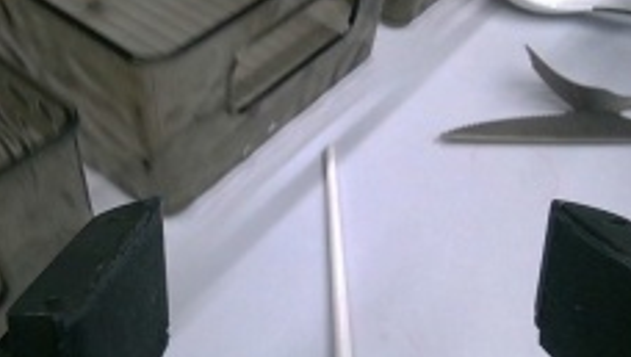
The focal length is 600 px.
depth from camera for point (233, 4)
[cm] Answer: 33.1
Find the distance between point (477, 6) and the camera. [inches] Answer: 14.0
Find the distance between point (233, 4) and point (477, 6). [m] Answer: 0.141
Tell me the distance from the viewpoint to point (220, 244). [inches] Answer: 8.9
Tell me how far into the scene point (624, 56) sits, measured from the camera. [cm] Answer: 34.0
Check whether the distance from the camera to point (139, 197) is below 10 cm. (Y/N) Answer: N
